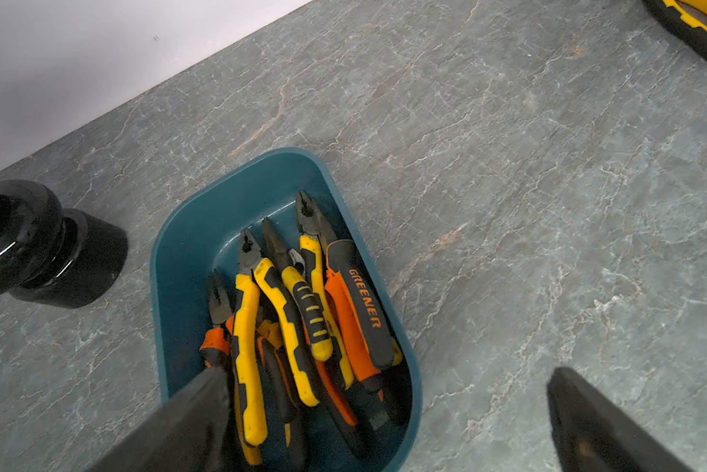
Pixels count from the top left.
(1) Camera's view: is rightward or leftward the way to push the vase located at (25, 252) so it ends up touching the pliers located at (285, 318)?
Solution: rightward
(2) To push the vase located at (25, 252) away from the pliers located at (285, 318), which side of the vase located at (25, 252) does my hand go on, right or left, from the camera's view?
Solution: right
